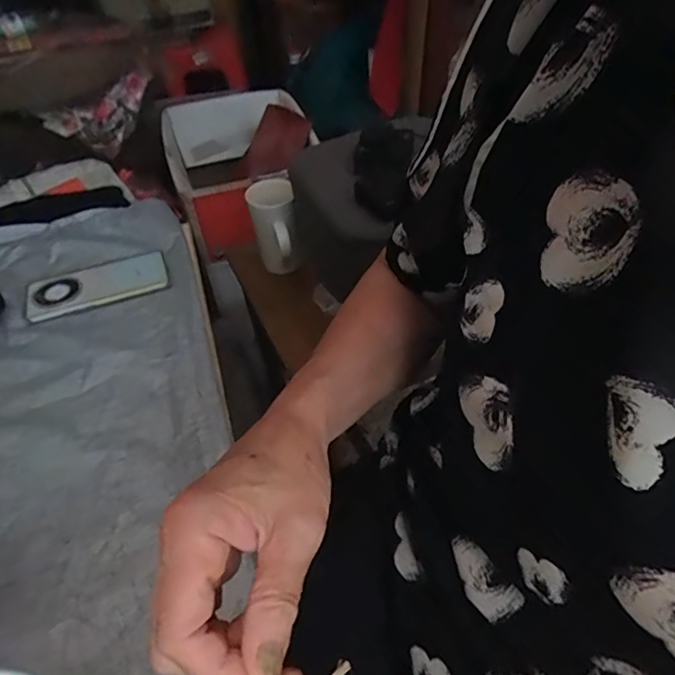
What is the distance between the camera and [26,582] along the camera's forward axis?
0.375 metres

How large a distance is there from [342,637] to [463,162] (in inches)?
13.00

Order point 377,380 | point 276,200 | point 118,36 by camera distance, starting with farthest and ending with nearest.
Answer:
point 118,36 > point 276,200 > point 377,380

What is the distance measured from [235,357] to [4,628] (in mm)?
841

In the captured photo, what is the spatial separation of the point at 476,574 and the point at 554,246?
0.683 feet

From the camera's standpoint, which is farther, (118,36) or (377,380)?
(118,36)

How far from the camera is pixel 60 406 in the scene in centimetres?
49.1

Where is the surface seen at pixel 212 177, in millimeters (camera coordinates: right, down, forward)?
(-403, -517, 1665)

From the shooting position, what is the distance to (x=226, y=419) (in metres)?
0.473

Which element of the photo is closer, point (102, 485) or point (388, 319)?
point (388, 319)

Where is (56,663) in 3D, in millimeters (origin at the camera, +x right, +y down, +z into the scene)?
(-185, 215, 333)

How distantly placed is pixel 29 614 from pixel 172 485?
0.126 meters

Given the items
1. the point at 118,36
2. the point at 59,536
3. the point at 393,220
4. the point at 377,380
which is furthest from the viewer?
the point at 118,36

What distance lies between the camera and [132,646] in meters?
0.340

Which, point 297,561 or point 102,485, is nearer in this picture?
point 297,561

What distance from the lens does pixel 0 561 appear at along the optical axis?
383mm

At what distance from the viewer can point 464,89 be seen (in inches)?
11.89

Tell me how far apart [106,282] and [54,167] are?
2.215 ft

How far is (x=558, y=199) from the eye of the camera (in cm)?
23.9

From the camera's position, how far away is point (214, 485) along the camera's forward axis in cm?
23.1

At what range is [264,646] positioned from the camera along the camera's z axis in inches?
8.33

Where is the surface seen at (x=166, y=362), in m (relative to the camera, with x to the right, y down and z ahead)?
(-0.177, 0.026, 0.530)

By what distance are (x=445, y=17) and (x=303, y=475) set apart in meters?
1.464
